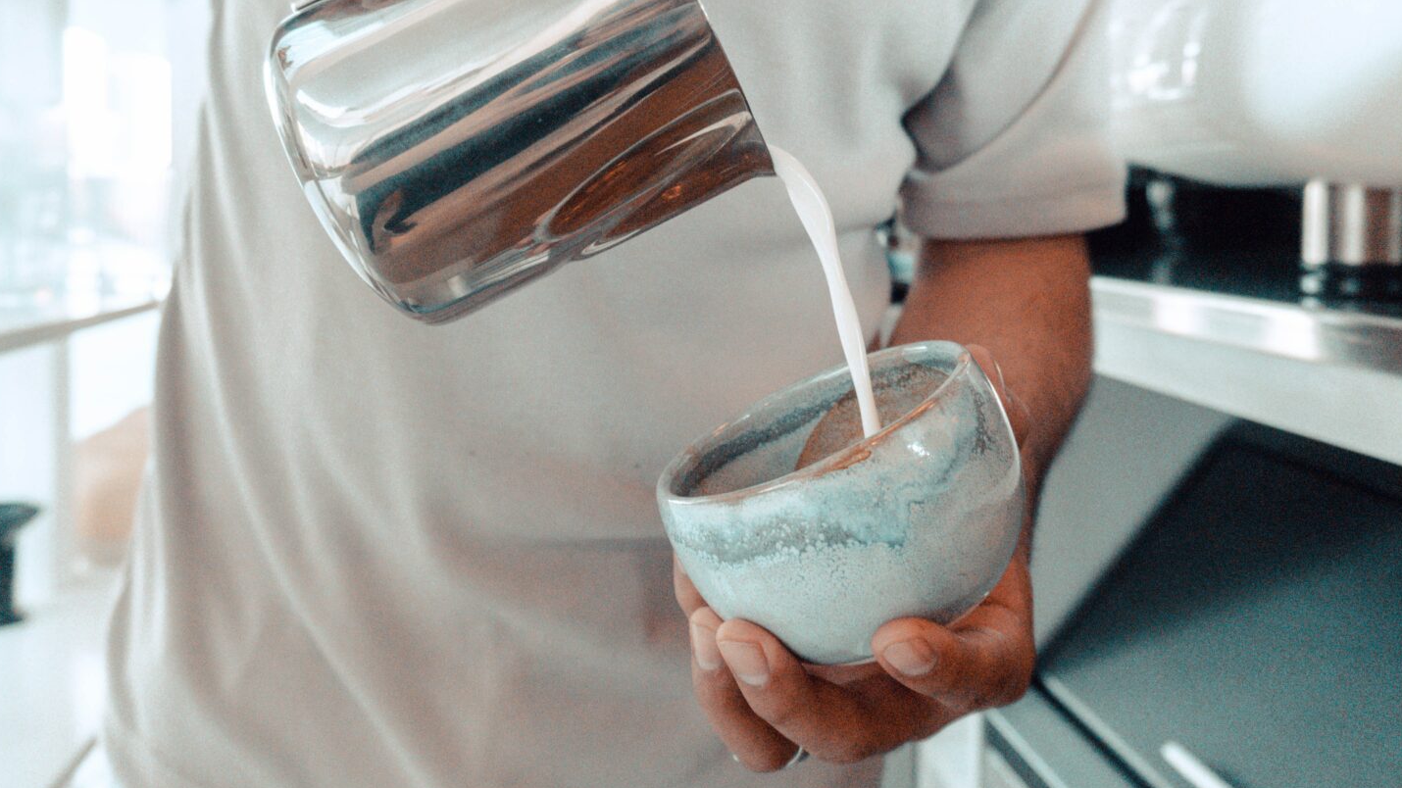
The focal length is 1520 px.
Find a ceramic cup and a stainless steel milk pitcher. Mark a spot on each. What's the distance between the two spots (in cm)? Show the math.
Ceramic cup: at (851, 504), depth ≈ 36.2 cm
Stainless steel milk pitcher: at (506, 98), depth ≈ 39.0 cm
Difference in the image plane ≈ 13.1 cm
Depth difference = 39.0 - 36.2 = 2.8 cm
Distance = √(difference in the image plane² + depth difference²) = √(13.1² + 2.8²) = 13.4 cm
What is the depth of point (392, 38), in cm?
38.8
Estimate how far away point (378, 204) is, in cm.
39.0
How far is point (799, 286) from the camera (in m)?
0.577
